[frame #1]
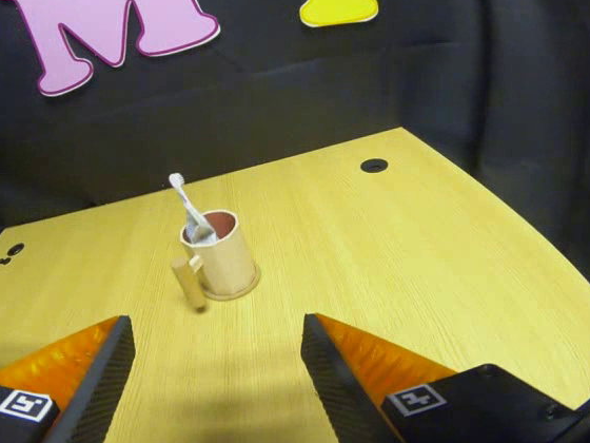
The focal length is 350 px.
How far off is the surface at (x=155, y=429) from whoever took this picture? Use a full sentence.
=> The surface at (x=155, y=429) sits 275 millimetres from the camera.
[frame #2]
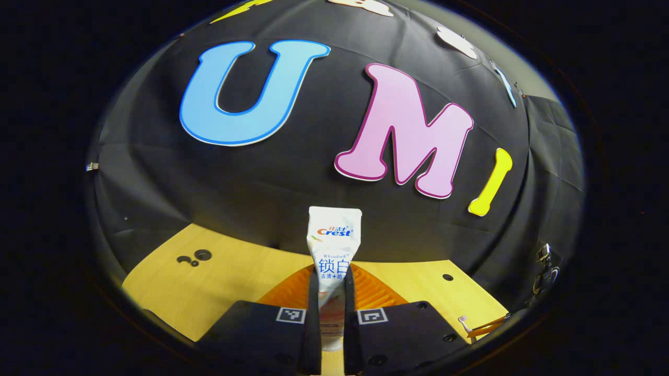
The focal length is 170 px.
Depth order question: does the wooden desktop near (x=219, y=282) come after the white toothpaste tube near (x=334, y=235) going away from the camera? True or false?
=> true
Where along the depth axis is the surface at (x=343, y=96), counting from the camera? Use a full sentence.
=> Relative to the camera, the surface at (x=343, y=96) sits at a depth of 276 millimetres.
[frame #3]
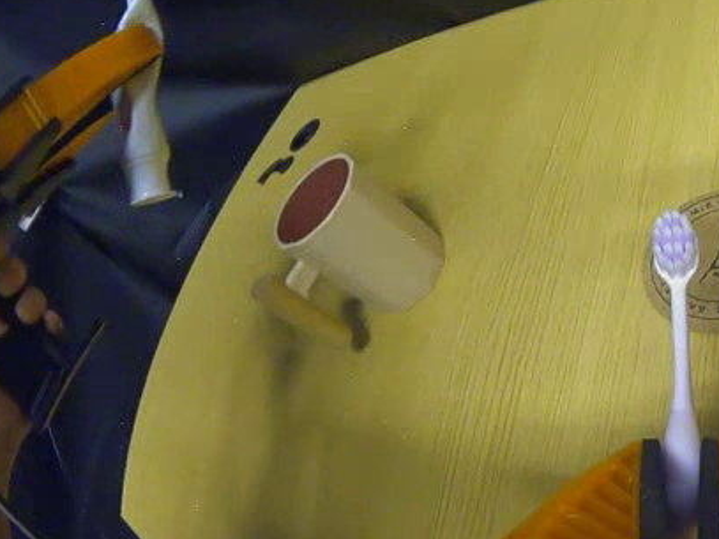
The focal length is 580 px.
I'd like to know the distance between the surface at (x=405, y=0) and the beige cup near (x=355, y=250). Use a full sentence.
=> The estimated distance from the beige cup near (x=355, y=250) to the surface at (x=405, y=0) is 377 millimetres.
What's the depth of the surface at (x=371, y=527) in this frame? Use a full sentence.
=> The distance from the camera to the surface at (x=371, y=527) is 357 millimetres.
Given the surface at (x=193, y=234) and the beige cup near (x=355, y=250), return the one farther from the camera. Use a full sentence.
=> In this photo, of the surface at (x=193, y=234) and the beige cup near (x=355, y=250), the more distant one is the surface at (x=193, y=234).
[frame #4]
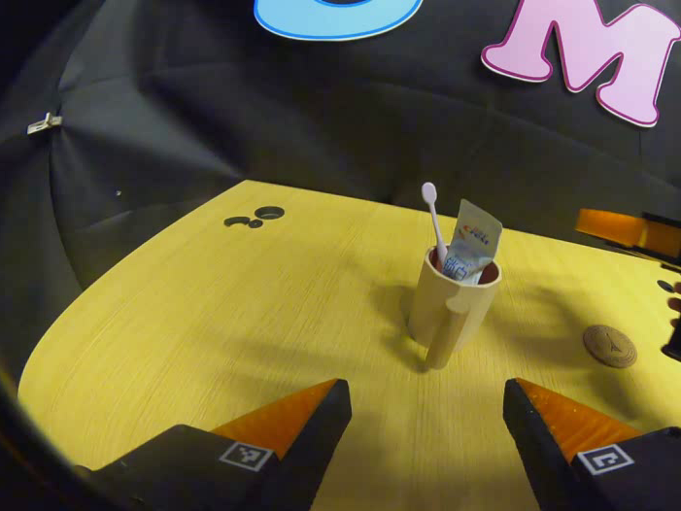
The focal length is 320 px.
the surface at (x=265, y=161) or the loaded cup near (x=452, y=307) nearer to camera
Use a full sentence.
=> In the comparison between the surface at (x=265, y=161) and the loaded cup near (x=452, y=307), the closer to the camera is the loaded cup near (x=452, y=307).
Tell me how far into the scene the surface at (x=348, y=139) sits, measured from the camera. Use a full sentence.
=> The distance between the lens and the surface at (x=348, y=139) is 511 millimetres.
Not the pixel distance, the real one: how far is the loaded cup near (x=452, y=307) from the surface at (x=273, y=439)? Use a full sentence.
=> The vector from the loaded cup near (x=452, y=307) to the surface at (x=273, y=439) has a length of 163 millimetres.
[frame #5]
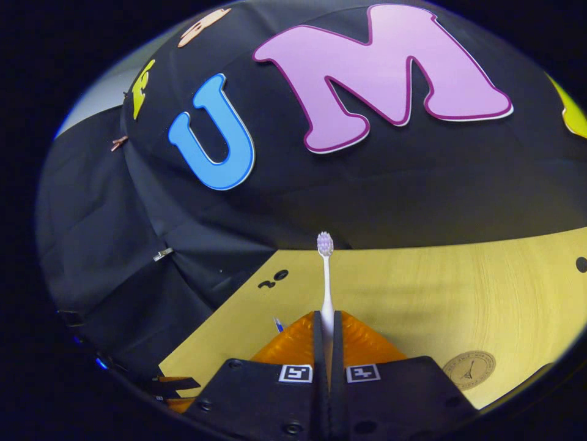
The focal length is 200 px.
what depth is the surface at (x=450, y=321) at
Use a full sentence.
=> In this image, the depth of the surface at (x=450, y=321) is roughly 208 millimetres.
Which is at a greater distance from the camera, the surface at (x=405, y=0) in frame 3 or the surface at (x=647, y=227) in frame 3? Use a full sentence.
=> Of the surface at (x=405, y=0) in frame 3 and the surface at (x=647, y=227) in frame 3, the more remote from the camera is the surface at (x=405, y=0) in frame 3.
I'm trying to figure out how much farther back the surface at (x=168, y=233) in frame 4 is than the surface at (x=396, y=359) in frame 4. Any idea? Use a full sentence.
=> From the camera, the surface at (x=168, y=233) in frame 4 is more distant than the surface at (x=396, y=359) in frame 4 by 171 millimetres.
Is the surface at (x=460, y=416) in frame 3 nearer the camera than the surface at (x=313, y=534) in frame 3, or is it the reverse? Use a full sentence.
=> Comparing the surface at (x=460, y=416) in frame 3 and the surface at (x=313, y=534) in frame 3, the smaller distance from the camera belongs to the surface at (x=460, y=416) in frame 3.
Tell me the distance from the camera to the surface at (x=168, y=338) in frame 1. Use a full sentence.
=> From the lens, the surface at (x=168, y=338) in frame 1 is about 387 millimetres away.
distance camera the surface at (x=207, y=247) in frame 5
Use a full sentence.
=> The distance from the camera to the surface at (x=207, y=247) in frame 5 is 804 millimetres.
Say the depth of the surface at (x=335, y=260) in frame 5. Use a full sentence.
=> The distance from the camera to the surface at (x=335, y=260) in frame 5 is 553 millimetres.
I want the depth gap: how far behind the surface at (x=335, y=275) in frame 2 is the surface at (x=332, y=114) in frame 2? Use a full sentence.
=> Seen from the camera, the surface at (x=332, y=114) in frame 2 lies further off than the surface at (x=335, y=275) in frame 2 by about 176 millimetres.
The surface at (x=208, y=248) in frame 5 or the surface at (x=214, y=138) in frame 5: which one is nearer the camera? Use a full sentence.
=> Between the surface at (x=208, y=248) in frame 5 and the surface at (x=214, y=138) in frame 5, the one closer to the camera is the surface at (x=214, y=138) in frame 5.
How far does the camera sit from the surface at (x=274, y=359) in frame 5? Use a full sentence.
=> From where the picture was taken, the surface at (x=274, y=359) in frame 5 is about 73 millimetres away.
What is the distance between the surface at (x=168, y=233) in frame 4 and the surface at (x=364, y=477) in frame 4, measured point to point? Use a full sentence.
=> The surface at (x=168, y=233) in frame 4 and the surface at (x=364, y=477) in frame 4 are 453 millimetres apart.
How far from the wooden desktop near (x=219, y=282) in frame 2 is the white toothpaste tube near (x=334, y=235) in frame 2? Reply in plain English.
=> Straight-line distance, the white toothpaste tube near (x=334, y=235) in frame 2 to the wooden desktop near (x=219, y=282) in frame 2: 354 millimetres.
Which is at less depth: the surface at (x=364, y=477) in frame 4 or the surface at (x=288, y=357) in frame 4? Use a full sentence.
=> The surface at (x=364, y=477) in frame 4 and the surface at (x=288, y=357) in frame 4 differ in depth, and the closer of them is the surface at (x=364, y=477) in frame 4.
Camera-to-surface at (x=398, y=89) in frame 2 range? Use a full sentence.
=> Seen from the camera, the surface at (x=398, y=89) in frame 2 lies at a depth of 273 millimetres.
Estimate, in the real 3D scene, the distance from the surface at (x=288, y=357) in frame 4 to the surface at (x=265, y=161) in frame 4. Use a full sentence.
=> The surface at (x=288, y=357) in frame 4 and the surface at (x=265, y=161) in frame 4 sit about 458 millimetres from each other.
